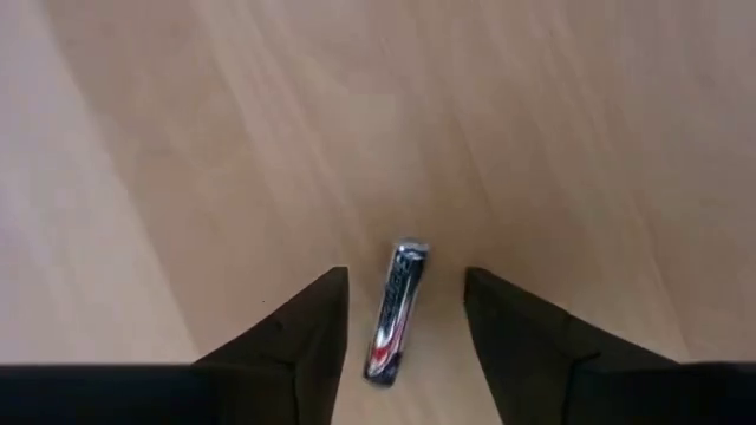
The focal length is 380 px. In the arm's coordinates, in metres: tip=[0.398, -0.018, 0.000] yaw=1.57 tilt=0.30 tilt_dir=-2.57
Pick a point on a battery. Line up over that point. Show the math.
Battery: at (392, 309)
Spot straight below the gripper: (416, 283)
Gap right in the picture ≈ -0.007 m
Gap up in the picture ≈ -0.008 m
Picture right, in the arm's axes = (cos(yaw), sin(yaw)) = (cos(1.57), sin(1.57)) = (0.001, 1.000)
Picture up, in the arm's axes = (-sin(yaw), cos(yaw)) = (-1.000, 0.001)
Move = gap right · picture right + gap up · picture up = -0.007 · (0.001, 1.000) + (-0.008) · (-1.000, 0.001) = (0.008, -0.007) m
Goal = tip + move = (0.398, -0.018) + (0.008, -0.007) = (0.406, -0.025) m
Distance to move = √(0.008² + (-0.007)²) = 0.011 m
Lined up before the move (within 0.02 m)? 0.011 < 0.02, so yes
